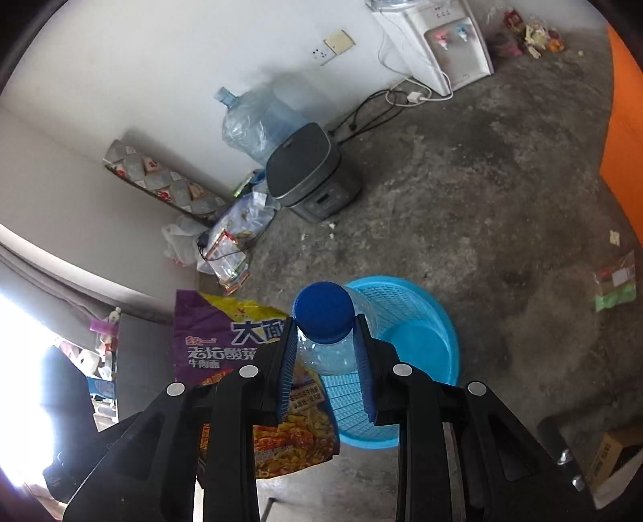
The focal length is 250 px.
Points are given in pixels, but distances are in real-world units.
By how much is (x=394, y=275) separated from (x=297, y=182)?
0.349 metres

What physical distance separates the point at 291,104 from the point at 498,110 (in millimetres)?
824

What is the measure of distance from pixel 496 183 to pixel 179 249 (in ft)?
4.425

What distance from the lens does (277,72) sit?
2.478 ft

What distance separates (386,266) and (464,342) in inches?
10.62

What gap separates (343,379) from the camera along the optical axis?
381mm

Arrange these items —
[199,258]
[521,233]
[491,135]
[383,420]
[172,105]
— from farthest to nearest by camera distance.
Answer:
[199,258], [172,105], [491,135], [521,233], [383,420]

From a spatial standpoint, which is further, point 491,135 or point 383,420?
point 491,135

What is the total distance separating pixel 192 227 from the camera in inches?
45.50

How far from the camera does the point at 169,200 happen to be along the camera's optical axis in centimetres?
104.6

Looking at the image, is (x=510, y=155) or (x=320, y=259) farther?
(x=320, y=259)

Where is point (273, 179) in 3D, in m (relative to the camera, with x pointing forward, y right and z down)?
(0.717, -0.174, -0.265)

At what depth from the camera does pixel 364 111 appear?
0.900 metres

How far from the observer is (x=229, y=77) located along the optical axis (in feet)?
2.384

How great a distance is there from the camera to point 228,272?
1007 mm

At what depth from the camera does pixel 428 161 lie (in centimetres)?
63.7

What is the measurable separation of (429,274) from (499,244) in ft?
0.597

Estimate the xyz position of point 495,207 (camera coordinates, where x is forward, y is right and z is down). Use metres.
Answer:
(0.481, 0.397, -0.138)

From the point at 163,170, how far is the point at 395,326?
1.214 meters

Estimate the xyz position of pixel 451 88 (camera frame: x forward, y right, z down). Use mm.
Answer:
(641, 442, -639)

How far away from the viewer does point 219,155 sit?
1061mm

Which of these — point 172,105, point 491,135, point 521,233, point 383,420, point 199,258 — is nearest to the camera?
point 383,420

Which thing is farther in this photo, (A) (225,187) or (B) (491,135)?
(A) (225,187)
